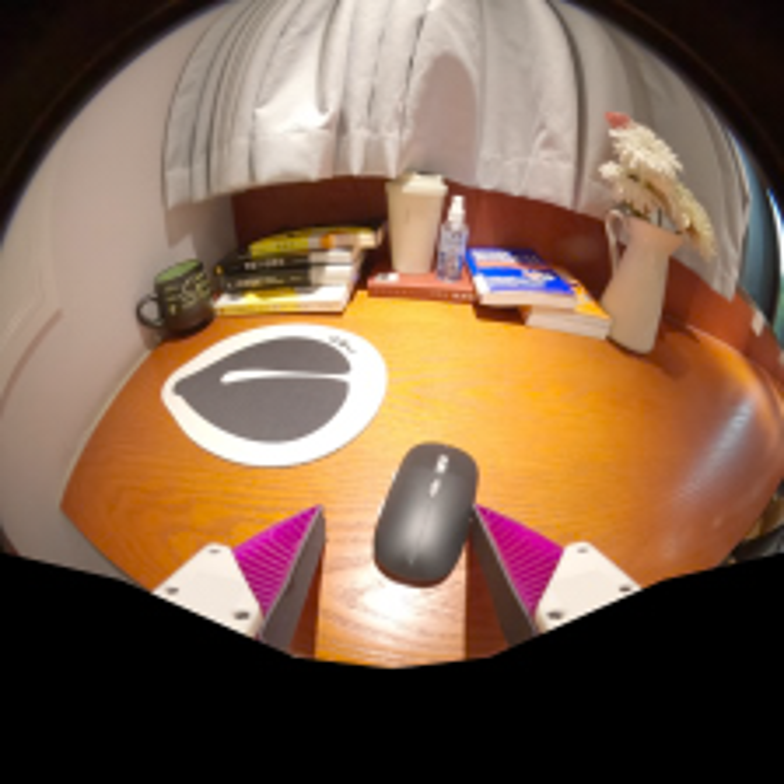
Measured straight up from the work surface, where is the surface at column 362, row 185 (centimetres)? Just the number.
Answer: 16.1
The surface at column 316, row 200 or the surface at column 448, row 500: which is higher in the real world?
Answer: surface at column 316, row 200
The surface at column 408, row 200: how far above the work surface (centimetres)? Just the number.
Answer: 14.8
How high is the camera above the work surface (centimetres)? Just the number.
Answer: 20.7
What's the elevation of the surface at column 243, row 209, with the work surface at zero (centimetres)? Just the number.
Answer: 13.7
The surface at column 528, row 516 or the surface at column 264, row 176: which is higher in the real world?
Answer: surface at column 264, row 176
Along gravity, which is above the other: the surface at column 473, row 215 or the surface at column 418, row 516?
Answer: surface at column 473, row 215
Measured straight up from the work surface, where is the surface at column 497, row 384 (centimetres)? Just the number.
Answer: 0.0
